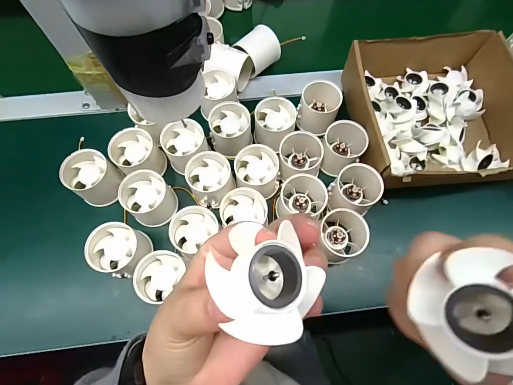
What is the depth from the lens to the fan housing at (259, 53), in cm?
42.8
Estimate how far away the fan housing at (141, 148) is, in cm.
35.9
